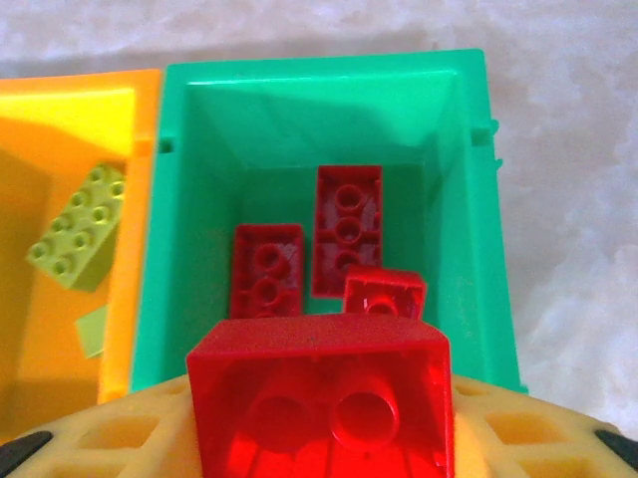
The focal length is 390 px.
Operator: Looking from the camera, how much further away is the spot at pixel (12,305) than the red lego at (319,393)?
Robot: About 136 mm
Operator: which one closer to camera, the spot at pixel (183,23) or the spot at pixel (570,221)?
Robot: The spot at pixel (570,221)
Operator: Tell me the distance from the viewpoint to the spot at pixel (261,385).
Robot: About 71 mm
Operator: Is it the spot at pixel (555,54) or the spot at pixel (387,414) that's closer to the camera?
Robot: The spot at pixel (387,414)
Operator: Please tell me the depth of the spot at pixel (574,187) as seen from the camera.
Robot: About 202 mm
